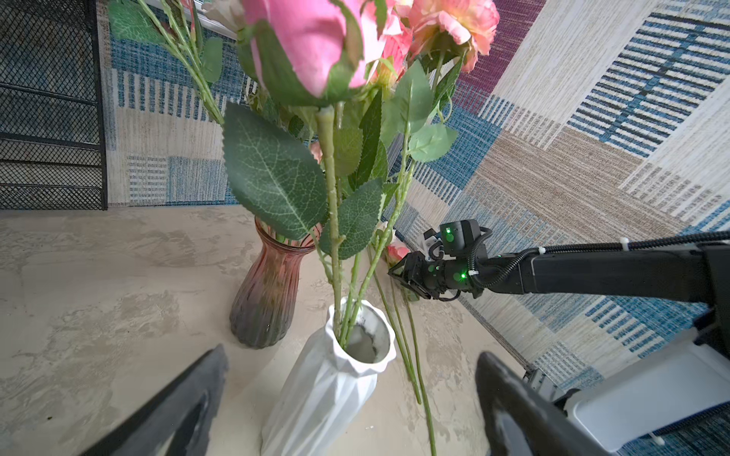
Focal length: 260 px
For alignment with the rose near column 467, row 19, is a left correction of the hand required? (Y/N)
N.
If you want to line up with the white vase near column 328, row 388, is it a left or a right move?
left
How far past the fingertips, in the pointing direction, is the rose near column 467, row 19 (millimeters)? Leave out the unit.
159
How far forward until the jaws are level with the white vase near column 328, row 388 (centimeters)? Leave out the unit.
7.8
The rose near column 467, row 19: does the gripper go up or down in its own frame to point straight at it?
up
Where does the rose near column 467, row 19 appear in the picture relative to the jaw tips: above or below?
Above.
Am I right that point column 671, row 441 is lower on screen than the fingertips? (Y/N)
Y.
